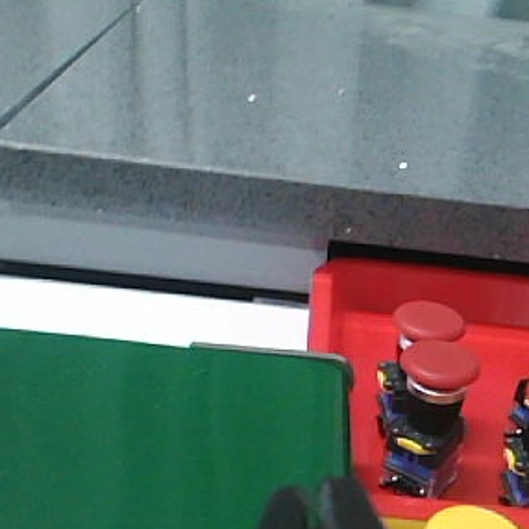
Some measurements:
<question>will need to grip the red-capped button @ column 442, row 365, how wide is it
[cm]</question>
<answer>3.7cm</answer>
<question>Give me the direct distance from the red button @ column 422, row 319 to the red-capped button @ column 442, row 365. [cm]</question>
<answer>4.4cm</answer>
